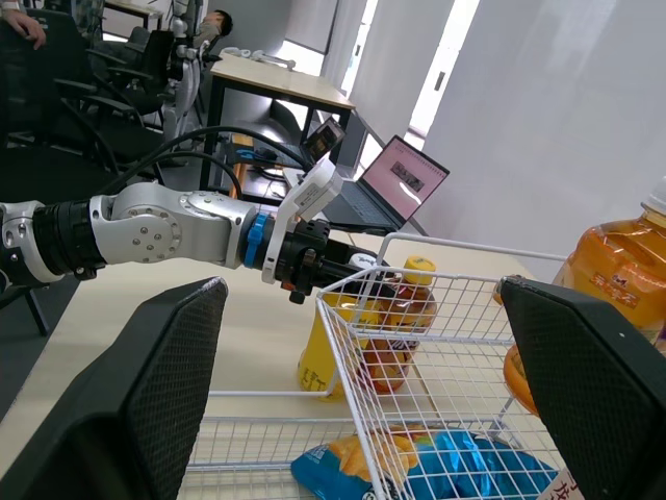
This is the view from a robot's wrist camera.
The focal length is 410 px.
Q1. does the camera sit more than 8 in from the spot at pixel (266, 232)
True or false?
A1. True.

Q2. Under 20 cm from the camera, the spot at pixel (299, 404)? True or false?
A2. False.

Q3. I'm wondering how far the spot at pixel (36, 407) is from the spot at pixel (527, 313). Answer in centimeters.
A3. Straight line: 38.5 cm.

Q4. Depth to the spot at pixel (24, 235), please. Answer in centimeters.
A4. That's 30.7 cm.

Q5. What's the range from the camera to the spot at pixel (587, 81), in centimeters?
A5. Around 87.5 cm.

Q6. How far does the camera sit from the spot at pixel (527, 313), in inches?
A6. It's roughly 3.7 in from the lens.

